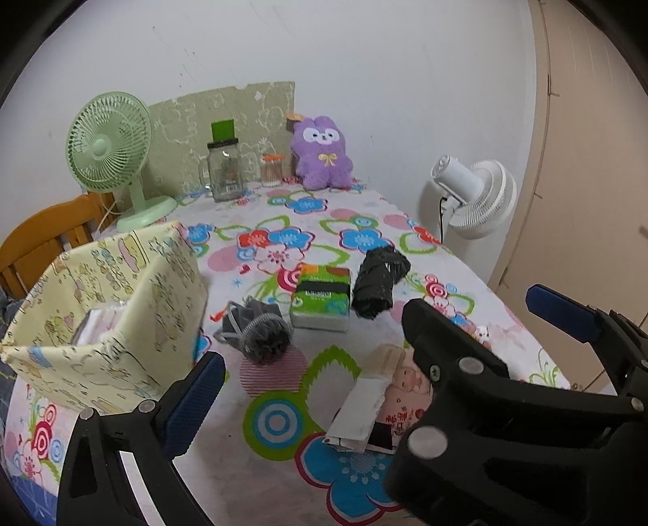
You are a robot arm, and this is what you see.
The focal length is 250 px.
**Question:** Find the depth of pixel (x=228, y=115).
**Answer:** 508 mm

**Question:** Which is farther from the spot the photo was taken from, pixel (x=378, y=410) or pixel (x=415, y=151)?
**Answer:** pixel (x=415, y=151)

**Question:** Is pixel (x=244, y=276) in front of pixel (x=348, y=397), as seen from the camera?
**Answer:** no

